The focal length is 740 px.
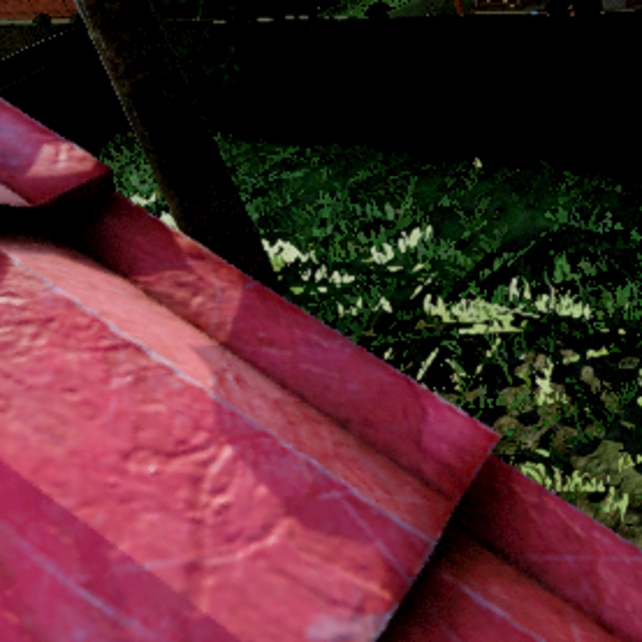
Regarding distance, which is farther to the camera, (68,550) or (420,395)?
(420,395)

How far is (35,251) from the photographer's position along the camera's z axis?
2.46 ft

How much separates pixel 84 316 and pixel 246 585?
0.27 m

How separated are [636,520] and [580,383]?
67.5 inches

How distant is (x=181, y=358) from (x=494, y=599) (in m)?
0.33

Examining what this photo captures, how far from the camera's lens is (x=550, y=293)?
328 inches

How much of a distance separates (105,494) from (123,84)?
29.6 feet

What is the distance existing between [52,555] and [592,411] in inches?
278

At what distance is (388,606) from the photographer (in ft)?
1.71

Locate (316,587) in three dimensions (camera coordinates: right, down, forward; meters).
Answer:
(0.00, 0.18, 0.52)

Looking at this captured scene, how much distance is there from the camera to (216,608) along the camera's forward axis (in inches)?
20.0

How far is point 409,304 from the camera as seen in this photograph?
9363mm

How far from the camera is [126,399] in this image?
62 centimetres

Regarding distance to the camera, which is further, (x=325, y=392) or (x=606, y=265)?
(x=606, y=265)

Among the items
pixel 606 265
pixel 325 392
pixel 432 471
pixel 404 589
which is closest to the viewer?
pixel 404 589

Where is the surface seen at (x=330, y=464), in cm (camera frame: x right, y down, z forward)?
(1, 11, 61)

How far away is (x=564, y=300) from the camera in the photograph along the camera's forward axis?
8342 mm

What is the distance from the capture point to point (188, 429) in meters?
0.60

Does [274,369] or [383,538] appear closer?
[383,538]

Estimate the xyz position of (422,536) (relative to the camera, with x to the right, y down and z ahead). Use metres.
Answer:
(0.08, 0.16, 0.56)

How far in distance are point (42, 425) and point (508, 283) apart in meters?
8.77

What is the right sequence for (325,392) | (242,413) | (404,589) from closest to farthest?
(404,589), (242,413), (325,392)

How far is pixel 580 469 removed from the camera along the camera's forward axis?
652cm
